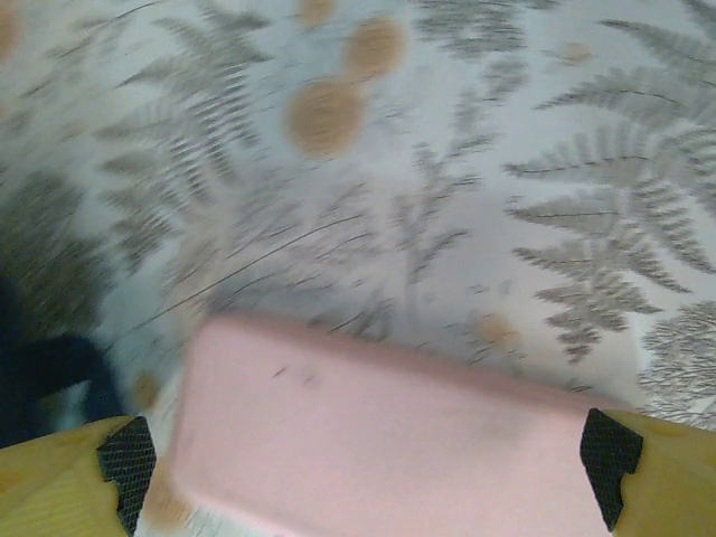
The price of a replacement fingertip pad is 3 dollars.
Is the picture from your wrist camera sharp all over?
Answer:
No, much of it is blurry, especially towards the left and bottom.
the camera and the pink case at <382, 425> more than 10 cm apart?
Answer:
yes
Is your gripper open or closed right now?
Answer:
It's open.
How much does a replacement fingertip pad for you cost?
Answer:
A replacement fingertip pad costs 3 dollars.
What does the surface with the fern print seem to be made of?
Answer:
It looks like printed fabric or a smooth, coated tablecloth.
